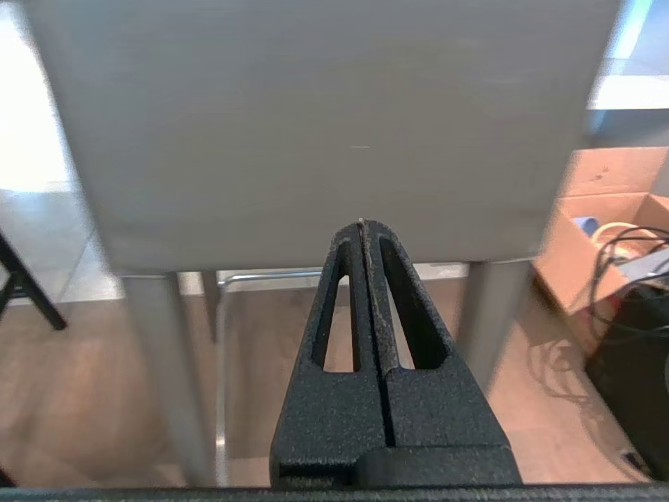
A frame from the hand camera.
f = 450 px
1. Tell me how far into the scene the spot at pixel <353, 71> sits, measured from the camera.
28.5 cm
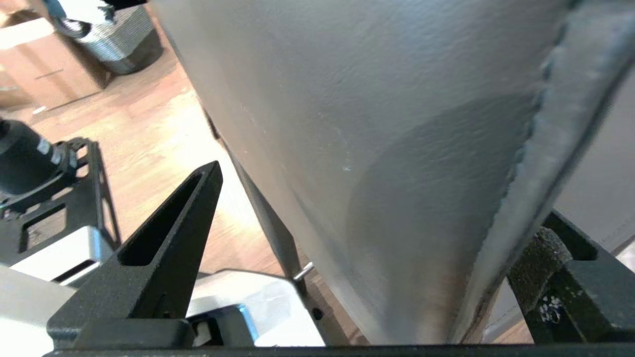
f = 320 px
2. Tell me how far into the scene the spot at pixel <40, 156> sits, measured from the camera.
44.3 cm
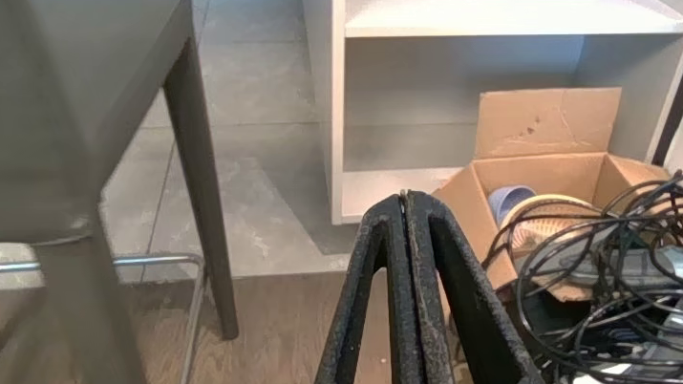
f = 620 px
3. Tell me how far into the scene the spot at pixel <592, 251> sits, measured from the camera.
70.4 cm
